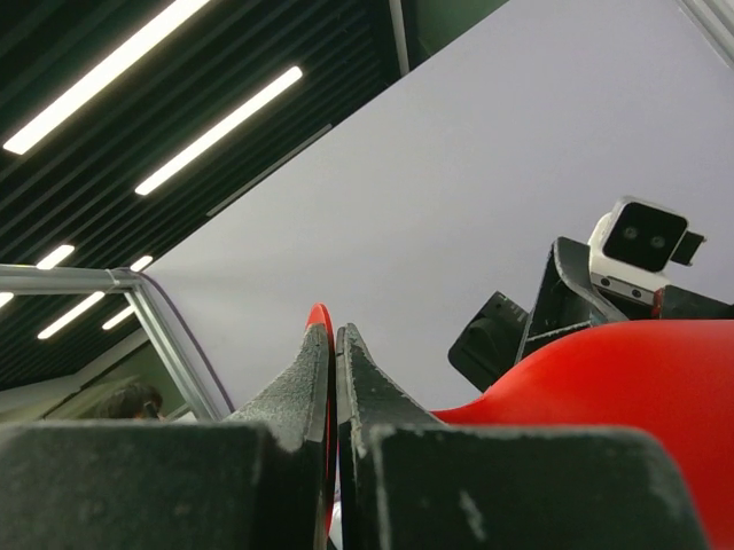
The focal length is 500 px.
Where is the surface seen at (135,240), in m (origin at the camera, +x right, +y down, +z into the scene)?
(-1.611, -0.243, 3.357)

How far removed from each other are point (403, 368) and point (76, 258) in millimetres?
2983

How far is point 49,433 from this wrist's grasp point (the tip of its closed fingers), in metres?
0.117

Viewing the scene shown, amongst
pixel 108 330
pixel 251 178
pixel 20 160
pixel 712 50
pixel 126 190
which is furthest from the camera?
pixel 108 330

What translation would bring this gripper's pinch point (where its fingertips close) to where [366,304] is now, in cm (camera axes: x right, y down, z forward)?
(0.8, 3.2, 69.2)

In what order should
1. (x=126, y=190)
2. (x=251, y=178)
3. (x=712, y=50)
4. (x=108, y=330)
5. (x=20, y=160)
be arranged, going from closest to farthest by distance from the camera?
(x=712, y=50) < (x=20, y=160) < (x=126, y=190) < (x=251, y=178) < (x=108, y=330)

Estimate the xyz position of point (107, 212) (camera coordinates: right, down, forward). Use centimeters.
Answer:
(-154.9, -37.2, 285.9)

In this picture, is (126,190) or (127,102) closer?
(127,102)

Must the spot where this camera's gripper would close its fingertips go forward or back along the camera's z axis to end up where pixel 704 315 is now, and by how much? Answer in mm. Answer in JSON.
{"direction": "forward", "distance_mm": 159}

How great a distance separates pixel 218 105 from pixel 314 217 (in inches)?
83.04

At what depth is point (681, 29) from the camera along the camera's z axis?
0.773 metres

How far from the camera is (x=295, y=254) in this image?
0.862m

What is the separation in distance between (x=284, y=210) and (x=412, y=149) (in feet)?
0.794

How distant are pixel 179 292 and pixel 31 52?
4.715 ft

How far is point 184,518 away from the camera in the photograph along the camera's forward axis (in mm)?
30

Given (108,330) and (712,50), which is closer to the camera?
(712,50)

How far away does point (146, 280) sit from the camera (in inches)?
35.25

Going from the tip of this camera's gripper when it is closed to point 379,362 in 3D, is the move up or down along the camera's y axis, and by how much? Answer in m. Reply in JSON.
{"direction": "down", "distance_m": 0.130}

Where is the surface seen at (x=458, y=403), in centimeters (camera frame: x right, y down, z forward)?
(14.7, 21.0, 81.3)

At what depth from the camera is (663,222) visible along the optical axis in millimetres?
335

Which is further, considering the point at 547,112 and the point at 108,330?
the point at 108,330

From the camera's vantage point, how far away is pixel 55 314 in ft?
11.885

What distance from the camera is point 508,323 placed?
38.5 cm

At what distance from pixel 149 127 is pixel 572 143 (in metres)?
2.251

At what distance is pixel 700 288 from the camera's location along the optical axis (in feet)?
2.505

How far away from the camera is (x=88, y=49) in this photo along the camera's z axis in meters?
1.828

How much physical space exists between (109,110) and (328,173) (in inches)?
70.89
